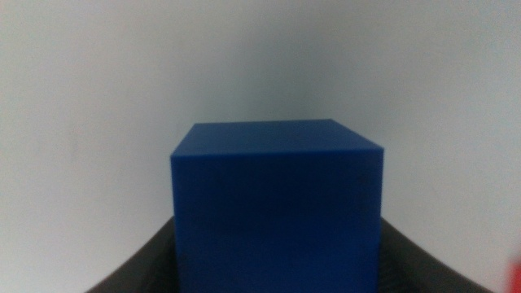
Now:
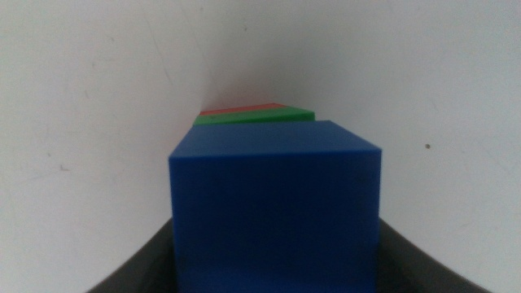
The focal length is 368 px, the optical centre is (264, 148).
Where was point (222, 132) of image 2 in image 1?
moved
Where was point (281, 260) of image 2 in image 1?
moved
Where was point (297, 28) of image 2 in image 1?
out of view
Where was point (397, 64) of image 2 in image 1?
out of view
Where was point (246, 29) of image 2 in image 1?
out of view
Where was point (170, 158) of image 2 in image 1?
on the gripper
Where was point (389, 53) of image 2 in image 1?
out of view
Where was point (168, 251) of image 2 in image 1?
on the gripper
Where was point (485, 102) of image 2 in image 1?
out of view
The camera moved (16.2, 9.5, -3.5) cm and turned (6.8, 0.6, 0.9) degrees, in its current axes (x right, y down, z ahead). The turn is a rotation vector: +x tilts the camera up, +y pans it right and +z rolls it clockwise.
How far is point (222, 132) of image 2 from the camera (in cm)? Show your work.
In image 1: it moved, so can't triangulate
Depth ≈ 13.7 cm
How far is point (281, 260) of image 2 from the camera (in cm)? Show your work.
In image 1: it moved, so can't triangulate
Depth ≈ 9.9 cm
